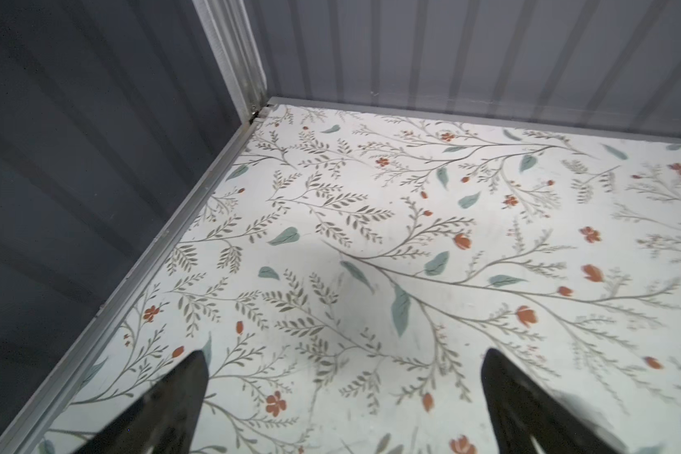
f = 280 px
end effector lateral offset to the metal edge strip at (44, 406):
25.1 cm to the left
the metal edge strip at (44, 406) z-depth:
23.2 cm
Camera frame vertical offset sign from the tool axis for the metal edge strip at (44, 406):
down
